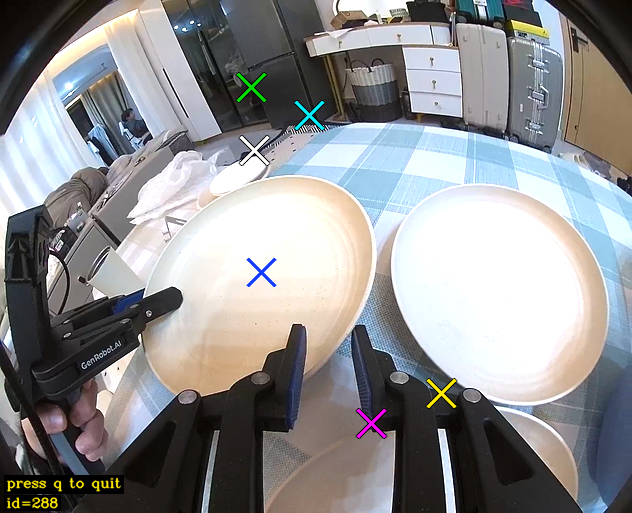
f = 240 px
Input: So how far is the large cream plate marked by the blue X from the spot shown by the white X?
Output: The actual distance between the large cream plate marked by the blue X and the spot shown by the white X is close to 2.02 metres.
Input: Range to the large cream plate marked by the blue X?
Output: The image puts the large cream plate marked by the blue X at a depth of 0.20 metres.
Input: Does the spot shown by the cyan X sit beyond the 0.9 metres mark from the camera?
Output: Yes.
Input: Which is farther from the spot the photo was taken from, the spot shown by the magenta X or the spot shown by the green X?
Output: Between the spot shown by the magenta X and the spot shown by the green X, the one lying at greater depth is the spot shown by the green X.
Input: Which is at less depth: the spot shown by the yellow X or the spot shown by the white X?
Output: Between the spot shown by the yellow X and the spot shown by the white X, the one more in the foreground is the spot shown by the yellow X.
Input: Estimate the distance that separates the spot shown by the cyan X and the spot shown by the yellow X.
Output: The distance from the spot shown by the cyan X to the spot shown by the yellow X is 2.25 metres.
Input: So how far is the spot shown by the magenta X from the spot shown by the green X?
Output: Straight-line distance, the spot shown by the magenta X to the spot shown by the green X: 2.74 metres.
